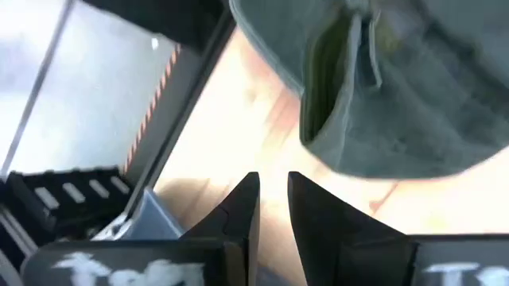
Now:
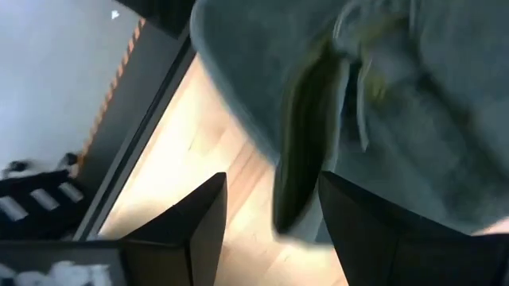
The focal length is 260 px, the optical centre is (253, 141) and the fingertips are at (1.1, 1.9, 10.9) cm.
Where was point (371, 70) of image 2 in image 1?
[381, 21]
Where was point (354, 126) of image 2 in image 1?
[367, 67]
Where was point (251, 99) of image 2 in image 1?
[280, 49]
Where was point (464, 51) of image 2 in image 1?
out of view
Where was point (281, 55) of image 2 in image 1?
[303, 20]
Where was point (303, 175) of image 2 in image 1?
[326, 96]
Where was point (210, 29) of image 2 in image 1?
[246, 3]
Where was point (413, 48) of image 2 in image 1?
[417, 3]
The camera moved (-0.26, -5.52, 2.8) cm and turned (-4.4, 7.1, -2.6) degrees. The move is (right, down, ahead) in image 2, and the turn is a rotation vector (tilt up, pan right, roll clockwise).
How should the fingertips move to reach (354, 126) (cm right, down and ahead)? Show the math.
In image 1: (367, 67)
Lens distortion: small
With the camera's turn undone = (367, 67) rotated by (4.4, -7.1, 2.6) degrees = (336, 53)
Parallax in y = 53 − 126 = -73 px
Pixels from centre = 53 − 141 = -88 px
Depth = (focal length × move down − pixels from centre × move ahead) / parallax = (260 × (-5.52) − (-88) × 2.8) / (-73) = (-1435.2 − (-246.4)) / (-73) = -1188.8 / (-73) = 16.3 cm
Right of the camera = (x − centre x) × depth / focal length = (354 − 253) × 16.3 / 260 = 6.3 cm
Down from the camera = (y − centre y) × depth / focal length = (126 − 141) × 16.3 / 260 = -0.9 cm
From the fingertips = (right, down, depth) − fingertips = (6.3, -0.9, 16.3) − (1.1, 1.9, 10.9) = (5.2, -2.8, 5.4) cm
Between the fingers? no
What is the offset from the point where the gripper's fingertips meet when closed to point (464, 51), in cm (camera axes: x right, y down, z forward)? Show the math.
In image 1: out of view, so can't triangulate
Estimated depth ≈ 12.9 cm
Right of the camera = (x − centre x) × depth / focal length = (464 − 253) × 12.9 / 260 = 10.5 cm
Down from the camera = (y − centre y) × depth / focal length = (51 − 141) × 12.9 / 260 = -4.5 cm
From the fingertips = (right, down, depth) − fingertips = (10.5, -4.5, 12.9) − (1.1, 1.9, 10.9) = (9.4, -6.4, 2.0) cm
Between the fingers? no
